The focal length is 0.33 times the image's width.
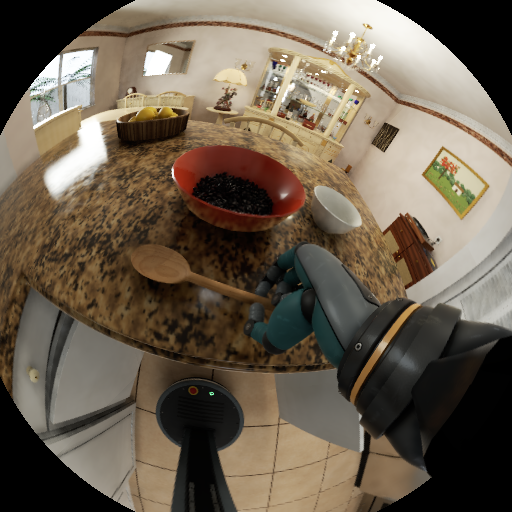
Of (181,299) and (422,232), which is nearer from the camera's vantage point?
(181,299)

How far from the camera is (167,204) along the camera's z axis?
267mm

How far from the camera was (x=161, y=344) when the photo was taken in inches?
6.01

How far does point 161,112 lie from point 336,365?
2.451ft

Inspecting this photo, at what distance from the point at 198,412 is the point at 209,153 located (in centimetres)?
99.5

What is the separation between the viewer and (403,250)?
1332 millimetres

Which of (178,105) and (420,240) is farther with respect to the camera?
(178,105)

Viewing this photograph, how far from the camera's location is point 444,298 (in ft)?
2.105

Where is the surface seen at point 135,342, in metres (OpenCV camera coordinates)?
(-0.143, 0.103, 0.149)

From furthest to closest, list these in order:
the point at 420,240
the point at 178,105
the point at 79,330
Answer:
1. the point at 178,105
2. the point at 420,240
3. the point at 79,330

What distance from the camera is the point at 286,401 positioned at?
2.164 ft

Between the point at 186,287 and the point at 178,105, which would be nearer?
the point at 186,287

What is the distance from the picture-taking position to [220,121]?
2.209 meters

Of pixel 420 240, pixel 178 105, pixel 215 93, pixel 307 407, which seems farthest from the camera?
pixel 215 93

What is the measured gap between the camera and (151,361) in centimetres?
75.8

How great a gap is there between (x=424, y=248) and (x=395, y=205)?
1057 millimetres

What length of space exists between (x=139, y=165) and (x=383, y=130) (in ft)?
12.729

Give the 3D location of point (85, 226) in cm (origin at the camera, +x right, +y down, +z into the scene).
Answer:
(-29.7, -5.1, 18.7)

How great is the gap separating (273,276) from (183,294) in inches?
4.42

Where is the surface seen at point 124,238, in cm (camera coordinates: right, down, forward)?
(-20.1, -2.7, 20.5)

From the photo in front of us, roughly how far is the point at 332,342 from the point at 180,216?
0.274 metres

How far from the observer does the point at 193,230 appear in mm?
253

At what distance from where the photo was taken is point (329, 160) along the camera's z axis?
2518 mm
